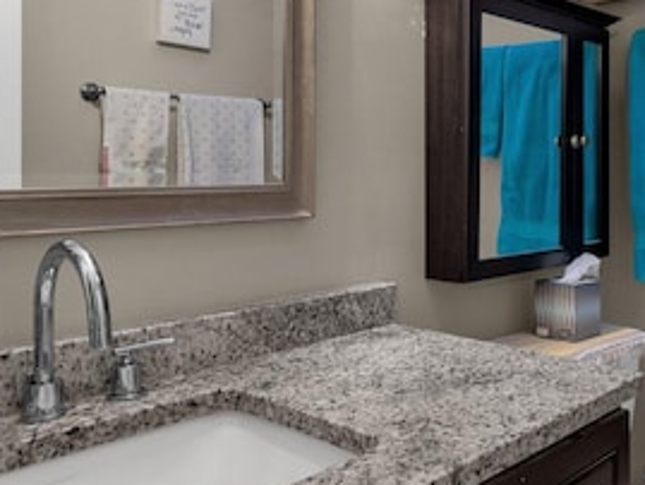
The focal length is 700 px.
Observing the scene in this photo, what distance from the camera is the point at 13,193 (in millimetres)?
1024

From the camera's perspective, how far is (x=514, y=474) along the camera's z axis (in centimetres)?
81

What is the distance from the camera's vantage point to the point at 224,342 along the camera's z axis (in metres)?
1.16

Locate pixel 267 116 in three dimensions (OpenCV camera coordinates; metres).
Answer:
(-0.09, -0.22, 1.25)

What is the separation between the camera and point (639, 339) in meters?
1.67

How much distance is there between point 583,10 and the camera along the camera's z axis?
1.69 meters

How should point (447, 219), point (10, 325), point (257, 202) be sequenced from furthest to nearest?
1. point (447, 219)
2. point (257, 202)
3. point (10, 325)

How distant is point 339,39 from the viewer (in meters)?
1.34

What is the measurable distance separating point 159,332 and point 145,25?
1.53ft

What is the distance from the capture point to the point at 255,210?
123cm

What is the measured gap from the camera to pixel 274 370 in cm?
112

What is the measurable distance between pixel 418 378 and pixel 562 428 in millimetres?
244

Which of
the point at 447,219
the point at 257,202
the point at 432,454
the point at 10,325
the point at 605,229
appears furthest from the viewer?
the point at 605,229

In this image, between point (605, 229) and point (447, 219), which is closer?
point (447, 219)

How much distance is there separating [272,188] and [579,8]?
99 cm

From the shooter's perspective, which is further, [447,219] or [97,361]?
[447,219]

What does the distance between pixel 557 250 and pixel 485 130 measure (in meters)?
0.41

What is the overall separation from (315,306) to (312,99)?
37 cm

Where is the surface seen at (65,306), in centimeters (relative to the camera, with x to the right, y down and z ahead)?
(-34, 8, 107)

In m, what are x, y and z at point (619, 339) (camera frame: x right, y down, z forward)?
(0.73, 0.24, 1.63)

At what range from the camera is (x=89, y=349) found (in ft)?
3.25

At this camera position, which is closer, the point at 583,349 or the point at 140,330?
the point at 140,330

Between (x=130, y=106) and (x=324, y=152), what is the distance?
14.5 inches
